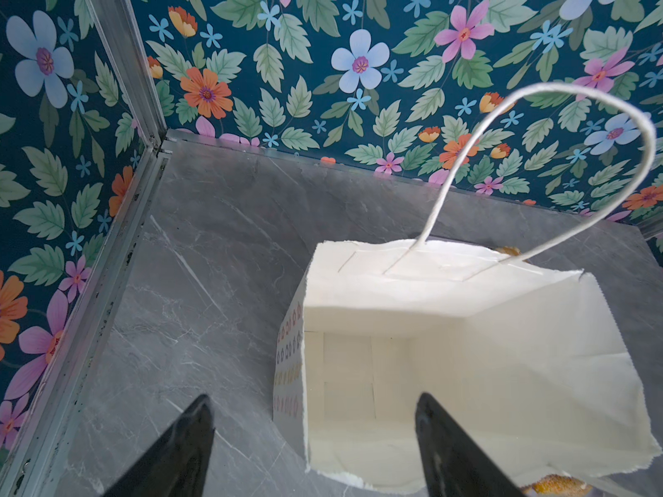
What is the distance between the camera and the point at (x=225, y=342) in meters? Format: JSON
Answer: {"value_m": 0.381}
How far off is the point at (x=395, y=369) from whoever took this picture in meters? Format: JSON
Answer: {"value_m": 0.427}
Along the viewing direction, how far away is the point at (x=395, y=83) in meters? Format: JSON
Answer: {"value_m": 0.468}
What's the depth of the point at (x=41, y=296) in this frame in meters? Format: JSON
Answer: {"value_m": 0.332}
